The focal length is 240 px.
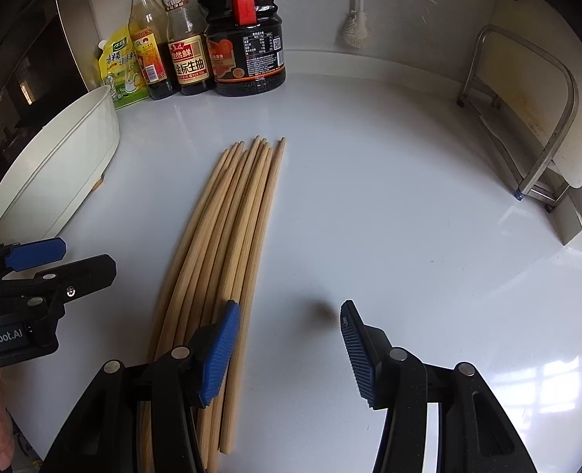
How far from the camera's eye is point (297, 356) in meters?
0.115

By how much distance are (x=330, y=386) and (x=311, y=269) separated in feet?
0.225

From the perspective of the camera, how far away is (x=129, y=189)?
7.65 inches

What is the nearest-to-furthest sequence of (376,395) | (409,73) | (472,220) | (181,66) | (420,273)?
(376,395) < (420,273) < (472,220) < (181,66) < (409,73)

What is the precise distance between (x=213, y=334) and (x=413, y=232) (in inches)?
5.56

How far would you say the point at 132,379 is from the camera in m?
0.060

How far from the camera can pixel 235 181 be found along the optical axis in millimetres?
180

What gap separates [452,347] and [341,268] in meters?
0.088

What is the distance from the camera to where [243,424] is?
3.75 inches

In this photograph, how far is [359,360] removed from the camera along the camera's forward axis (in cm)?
8.2

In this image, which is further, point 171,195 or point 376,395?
point 171,195

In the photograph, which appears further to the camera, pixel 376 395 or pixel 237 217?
pixel 237 217

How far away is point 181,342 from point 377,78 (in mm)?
410

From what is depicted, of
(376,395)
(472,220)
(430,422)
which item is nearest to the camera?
(376,395)

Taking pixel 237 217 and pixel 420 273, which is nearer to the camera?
pixel 420 273

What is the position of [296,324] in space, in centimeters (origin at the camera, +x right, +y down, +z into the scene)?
(0.3, 4.8, 12.5)

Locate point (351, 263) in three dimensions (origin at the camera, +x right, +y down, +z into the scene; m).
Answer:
(0.037, 0.016, 0.143)

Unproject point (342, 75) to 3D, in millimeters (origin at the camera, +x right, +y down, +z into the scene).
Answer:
(80, -254, 311)

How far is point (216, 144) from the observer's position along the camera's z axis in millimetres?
216

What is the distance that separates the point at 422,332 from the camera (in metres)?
0.117

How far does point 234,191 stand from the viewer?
17.4 cm

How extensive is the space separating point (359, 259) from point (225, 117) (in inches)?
8.60

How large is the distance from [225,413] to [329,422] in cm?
5.4
